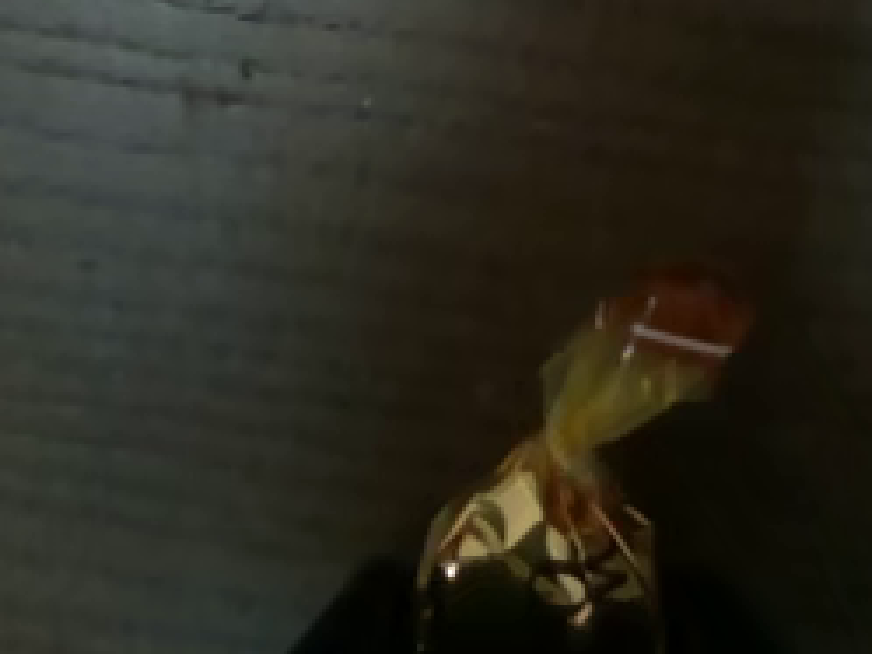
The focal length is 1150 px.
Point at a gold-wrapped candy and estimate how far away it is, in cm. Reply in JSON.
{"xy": [541, 599], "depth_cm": 8.6}
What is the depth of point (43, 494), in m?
0.100
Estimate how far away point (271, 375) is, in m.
0.097
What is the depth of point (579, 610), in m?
0.086
